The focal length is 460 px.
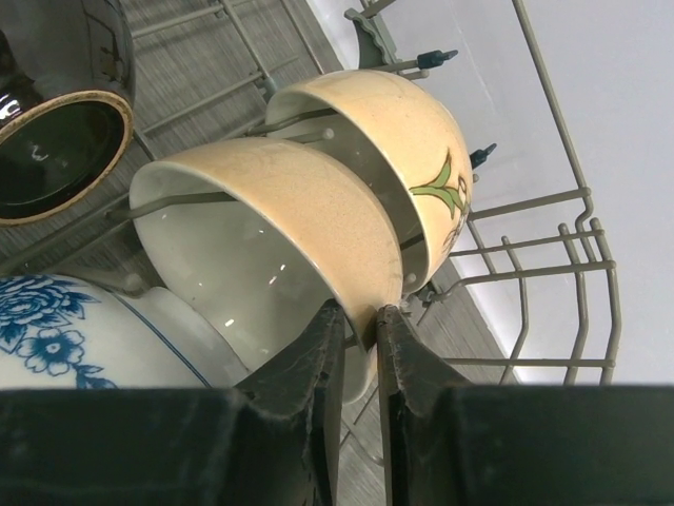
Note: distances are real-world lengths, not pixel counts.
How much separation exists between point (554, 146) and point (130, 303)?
32.4cm

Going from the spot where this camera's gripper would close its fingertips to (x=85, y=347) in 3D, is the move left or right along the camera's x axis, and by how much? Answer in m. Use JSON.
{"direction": "left", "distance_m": 0.064}

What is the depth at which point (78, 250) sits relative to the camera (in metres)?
0.22

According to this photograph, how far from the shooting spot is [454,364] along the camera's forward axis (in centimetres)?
40.7

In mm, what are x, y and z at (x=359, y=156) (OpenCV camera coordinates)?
(9, -37, 173)

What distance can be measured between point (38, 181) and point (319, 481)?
0.390ft

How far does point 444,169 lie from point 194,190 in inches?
3.87

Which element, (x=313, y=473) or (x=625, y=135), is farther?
(x=625, y=135)

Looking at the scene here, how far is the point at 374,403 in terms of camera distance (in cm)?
33.3

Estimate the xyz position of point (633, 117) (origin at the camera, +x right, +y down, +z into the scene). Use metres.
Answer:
(0.206, -0.094, 0.301)

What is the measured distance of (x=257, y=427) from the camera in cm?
4.2

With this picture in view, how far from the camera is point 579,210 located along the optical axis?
1.182ft

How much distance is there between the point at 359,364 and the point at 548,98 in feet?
0.89

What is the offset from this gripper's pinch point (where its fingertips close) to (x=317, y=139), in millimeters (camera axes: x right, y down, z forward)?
(-15, -63, 28)

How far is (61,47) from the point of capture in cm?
12.2

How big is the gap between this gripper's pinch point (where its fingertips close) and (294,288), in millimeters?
68

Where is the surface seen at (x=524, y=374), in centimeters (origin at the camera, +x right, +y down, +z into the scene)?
(21.0, 13.6, 49.2)

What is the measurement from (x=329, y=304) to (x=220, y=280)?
86mm

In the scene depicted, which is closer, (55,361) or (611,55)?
(55,361)

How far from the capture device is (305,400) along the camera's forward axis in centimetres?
7.2

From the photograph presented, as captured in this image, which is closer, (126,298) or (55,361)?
(55,361)

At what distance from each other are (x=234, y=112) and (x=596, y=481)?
0.956ft

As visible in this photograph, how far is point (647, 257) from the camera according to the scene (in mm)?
352

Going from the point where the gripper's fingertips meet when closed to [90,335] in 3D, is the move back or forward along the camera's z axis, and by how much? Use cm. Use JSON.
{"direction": "back", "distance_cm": 4.0}

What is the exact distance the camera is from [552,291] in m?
0.42

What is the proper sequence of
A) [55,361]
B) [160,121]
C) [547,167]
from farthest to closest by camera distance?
[547,167], [160,121], [55,361]

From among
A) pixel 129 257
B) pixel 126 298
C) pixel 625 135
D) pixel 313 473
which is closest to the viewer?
pixel 313 473
